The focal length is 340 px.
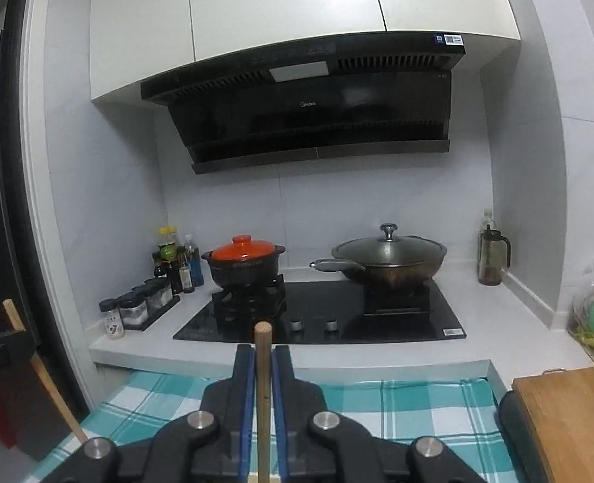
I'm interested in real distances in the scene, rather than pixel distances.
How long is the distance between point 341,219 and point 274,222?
247 mm

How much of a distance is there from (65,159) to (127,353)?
1.858ft

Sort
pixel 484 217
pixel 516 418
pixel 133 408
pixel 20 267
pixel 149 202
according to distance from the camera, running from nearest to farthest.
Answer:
pixel 516 418 → pixel 133 408 → pixel 20 267 → pixel 484 217 → pixel 149 202

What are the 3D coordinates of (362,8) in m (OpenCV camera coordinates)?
(0.179, -0.580, 0.675)

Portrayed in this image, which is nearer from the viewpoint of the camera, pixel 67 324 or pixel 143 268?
pixel 67 324

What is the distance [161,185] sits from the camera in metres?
1.253

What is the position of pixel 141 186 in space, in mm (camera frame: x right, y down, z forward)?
(-561, -207, 1110)

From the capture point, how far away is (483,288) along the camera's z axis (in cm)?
95.3

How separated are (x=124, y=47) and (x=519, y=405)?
1288mm

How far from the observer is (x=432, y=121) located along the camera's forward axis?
0.929 metres

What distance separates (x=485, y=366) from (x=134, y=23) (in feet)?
4.214

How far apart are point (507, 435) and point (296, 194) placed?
3.244 ft

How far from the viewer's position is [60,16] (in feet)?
2.099

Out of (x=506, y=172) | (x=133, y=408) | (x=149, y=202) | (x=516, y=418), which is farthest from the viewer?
(x=149, y=202)

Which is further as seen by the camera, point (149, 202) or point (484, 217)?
point (149, 202)

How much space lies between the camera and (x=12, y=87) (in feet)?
1.859

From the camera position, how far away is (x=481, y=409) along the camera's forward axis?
0.521 m

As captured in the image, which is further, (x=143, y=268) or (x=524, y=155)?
(x=143, y=268)

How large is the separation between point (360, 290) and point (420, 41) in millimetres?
760

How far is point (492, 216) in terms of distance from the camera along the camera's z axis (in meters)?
1.065

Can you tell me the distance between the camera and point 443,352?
0.651 meters

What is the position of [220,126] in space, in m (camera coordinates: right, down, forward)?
(-0.236, -0.371, 1.006)

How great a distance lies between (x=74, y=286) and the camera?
2.486ft
